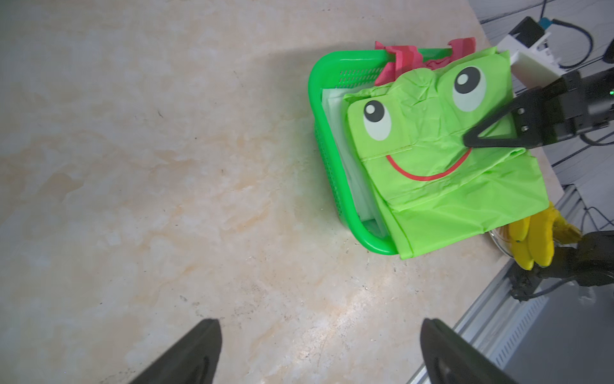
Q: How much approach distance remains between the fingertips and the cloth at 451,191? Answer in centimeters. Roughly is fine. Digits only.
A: 20
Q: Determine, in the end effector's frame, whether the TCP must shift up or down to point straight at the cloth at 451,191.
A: down
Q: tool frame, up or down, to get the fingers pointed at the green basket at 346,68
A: up
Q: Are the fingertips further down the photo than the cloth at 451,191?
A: yes
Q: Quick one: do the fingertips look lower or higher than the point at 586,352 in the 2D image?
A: higher
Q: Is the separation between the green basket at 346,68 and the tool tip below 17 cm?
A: no
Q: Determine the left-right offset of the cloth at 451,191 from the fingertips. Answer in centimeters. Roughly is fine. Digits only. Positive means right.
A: 18
